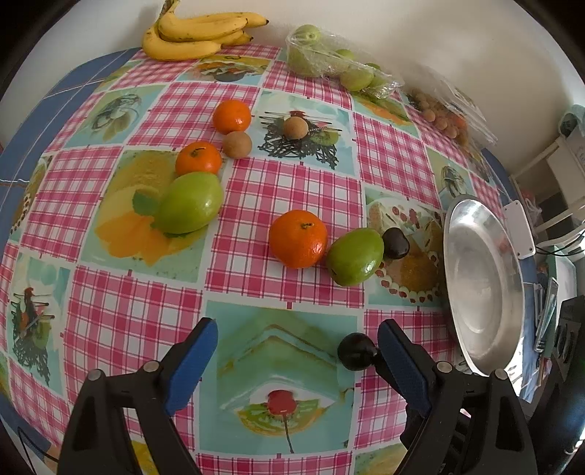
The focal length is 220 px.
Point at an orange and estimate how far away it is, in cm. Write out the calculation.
Position in the image: (297, 235)
Endpoints: (277, 217), (319, 259)
Size in the image = √((319 − 277)² + (259 − 217)²) = 59 px
Physical size ≈ 3.9 cm
Distance = focal length × physical size ÷ size in the image = 220 × 3.9 ÷ 59 = 14.5 cm
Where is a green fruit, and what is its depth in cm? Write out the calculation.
Position in the image: (354, 256)
Endpoints: (343, 235), (368, 277)
Size in the image = √((368 − 343)² + (277 − 235)²) = 49 px
Physical size ≈ 3.4 cm
Distance = focal length × physical size ÷ size in the image = 220 × 3.4 ÷ 49 = 15.3 cm
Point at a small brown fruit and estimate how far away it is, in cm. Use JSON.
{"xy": [236, 142], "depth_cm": 16.7}
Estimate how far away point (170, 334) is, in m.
0.130
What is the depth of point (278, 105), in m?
0.220
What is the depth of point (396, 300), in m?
0.182
